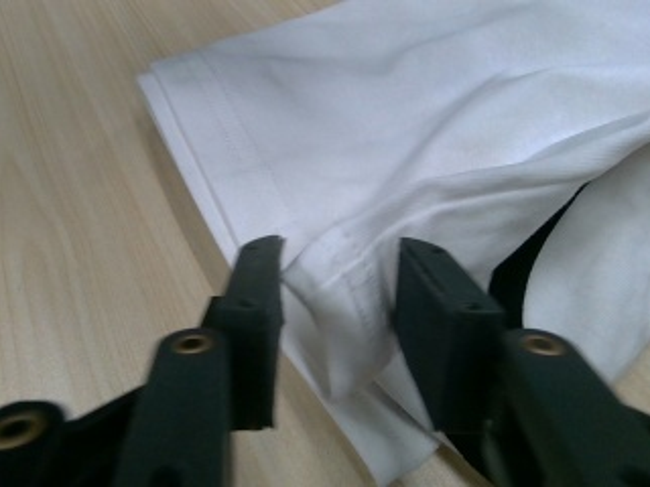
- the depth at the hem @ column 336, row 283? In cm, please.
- Approximately 9.3 centimeters.
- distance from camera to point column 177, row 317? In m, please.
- About 0.146 meters.
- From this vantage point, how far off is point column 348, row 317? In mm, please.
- Estimated at 93 millimeters.
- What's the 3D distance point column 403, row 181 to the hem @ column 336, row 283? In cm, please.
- Around 4.0 centimeters, point to point.
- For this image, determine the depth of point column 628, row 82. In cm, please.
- Maybe 13.4 centimeters.
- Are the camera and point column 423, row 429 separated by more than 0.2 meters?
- No.
